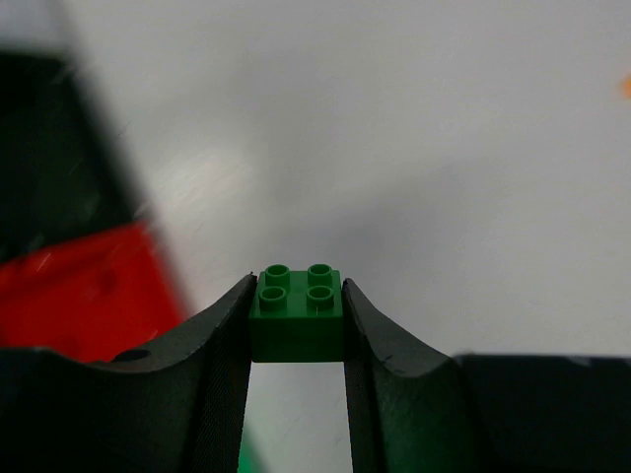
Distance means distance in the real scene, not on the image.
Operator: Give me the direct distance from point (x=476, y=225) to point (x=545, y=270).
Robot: 8.0 cm
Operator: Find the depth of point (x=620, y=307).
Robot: 35.9 cm
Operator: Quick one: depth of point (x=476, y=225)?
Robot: 33.3 cm
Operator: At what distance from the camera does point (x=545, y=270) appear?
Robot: 34.6 cm
